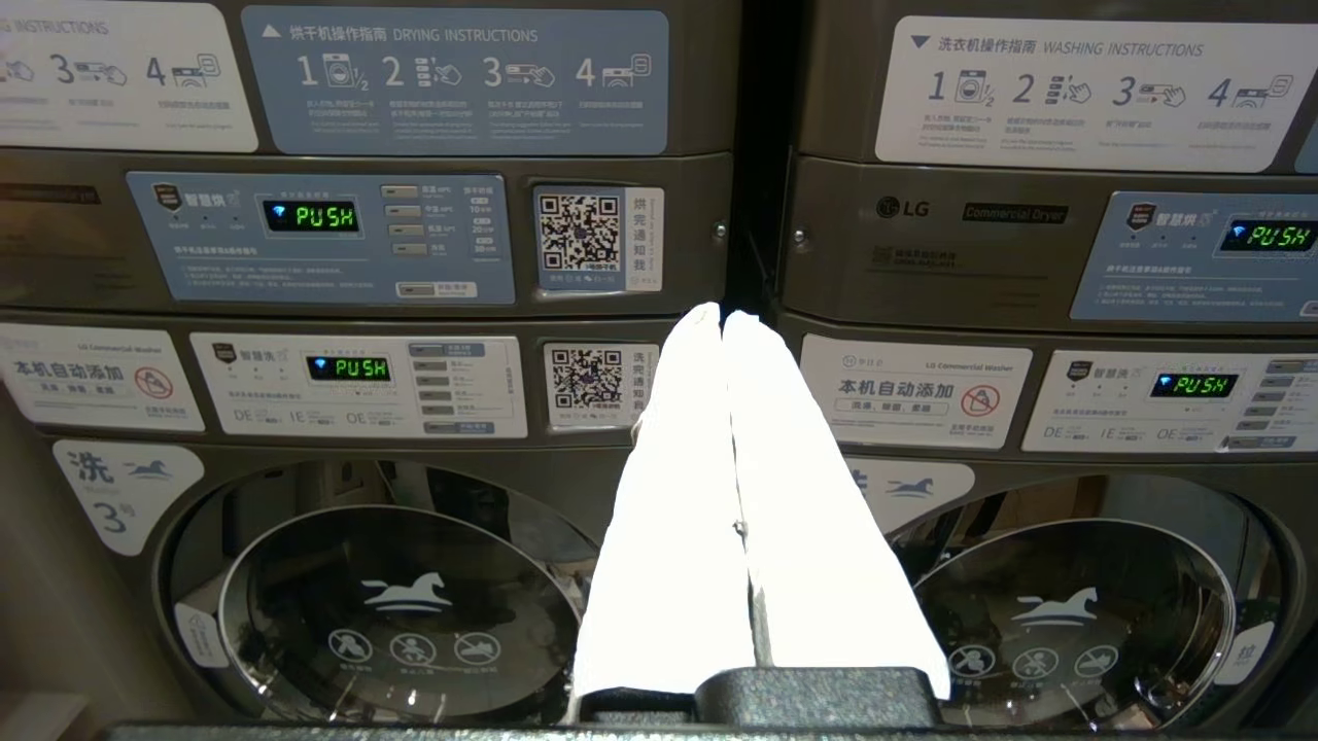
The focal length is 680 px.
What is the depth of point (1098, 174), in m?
0.488
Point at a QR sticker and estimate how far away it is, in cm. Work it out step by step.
Pixel: (579, 217)
Endpoints: (540, 232), (620, 232)
Apparent size = 620 - 540 = 80 px
Real size ≈ 6.3 cm
Distance = focal length * real size / apparent size = 680 * 6.3 / 80 = 53.5 cm
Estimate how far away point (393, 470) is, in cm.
66.9
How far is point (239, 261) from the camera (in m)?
0.542
